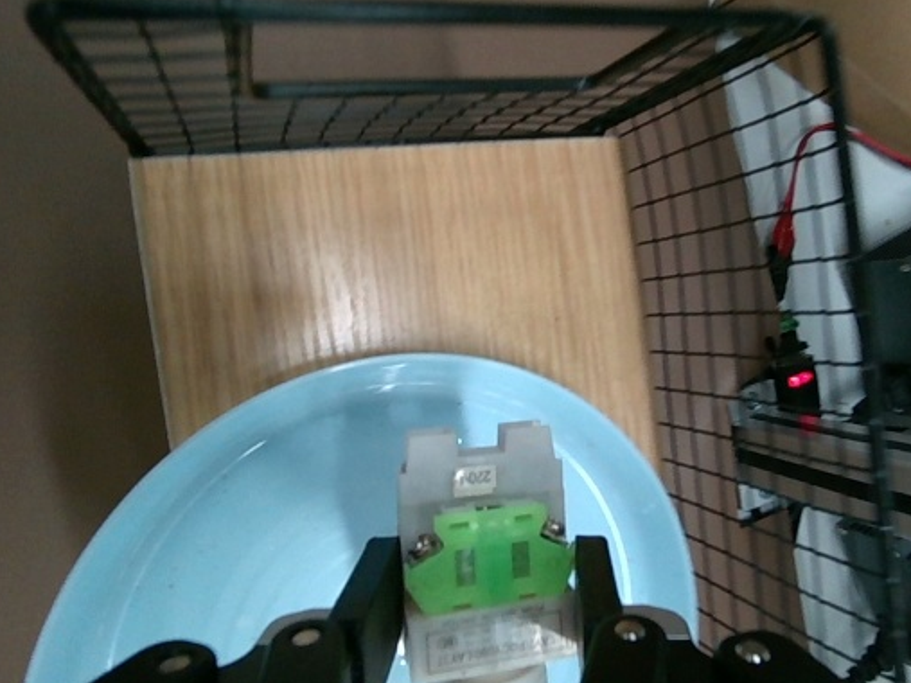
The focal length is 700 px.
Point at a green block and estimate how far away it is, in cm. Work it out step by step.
Location: (496, 558)
Opposite edges: (407, 568), (563, 544)
Apparent size = sqrt((563 - 407)**2 + (568 - 544)**2) = 158 px
Actual size ~ 3.5 cm
Depth = focal length * actual size / apparent size = 700 * 3.5 / 158 = 15.5 cm
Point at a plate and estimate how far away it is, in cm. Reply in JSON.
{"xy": [245, 531], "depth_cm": 18.9}
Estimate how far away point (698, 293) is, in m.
0.441
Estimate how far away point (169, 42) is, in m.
0.333
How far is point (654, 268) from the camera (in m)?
0.428
